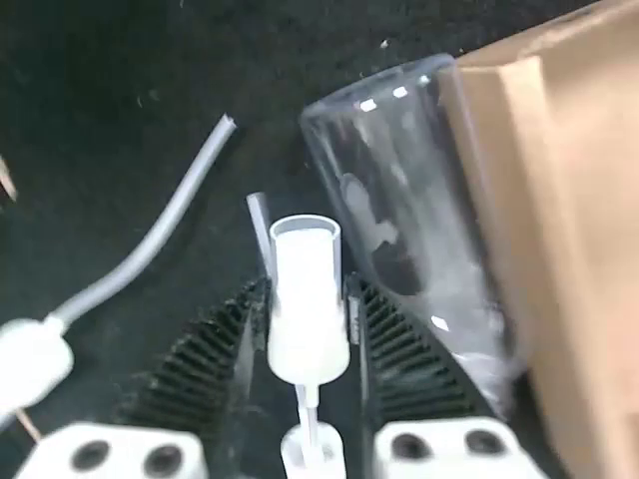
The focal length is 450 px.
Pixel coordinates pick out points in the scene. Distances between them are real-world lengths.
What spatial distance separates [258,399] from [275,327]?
0.065 meters

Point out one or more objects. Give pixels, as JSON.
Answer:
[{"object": "cardboard box", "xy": [570, 201]}]

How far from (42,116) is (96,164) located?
21 mm

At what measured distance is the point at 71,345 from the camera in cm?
17.1

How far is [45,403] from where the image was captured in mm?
180

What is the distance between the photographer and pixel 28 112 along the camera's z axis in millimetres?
143

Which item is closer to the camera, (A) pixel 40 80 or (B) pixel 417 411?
(B) pixel 417 411

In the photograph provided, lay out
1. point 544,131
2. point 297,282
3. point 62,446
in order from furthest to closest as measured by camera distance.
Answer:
point 297,282
point 544,131
point 62,446

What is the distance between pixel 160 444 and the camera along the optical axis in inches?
2.93

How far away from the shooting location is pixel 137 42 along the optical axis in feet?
0.447

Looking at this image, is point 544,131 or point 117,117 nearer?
point 544,131

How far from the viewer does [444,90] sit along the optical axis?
113 millimetres

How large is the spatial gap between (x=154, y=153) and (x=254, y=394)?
98 mm

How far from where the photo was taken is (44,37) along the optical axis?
13.6 centimetres

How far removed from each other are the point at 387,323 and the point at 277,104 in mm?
76

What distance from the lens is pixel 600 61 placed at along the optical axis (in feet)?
0.444

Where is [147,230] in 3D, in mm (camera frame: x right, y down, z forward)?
(-57, -1, 156)

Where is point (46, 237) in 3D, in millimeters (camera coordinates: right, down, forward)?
(-92, 2, 157)
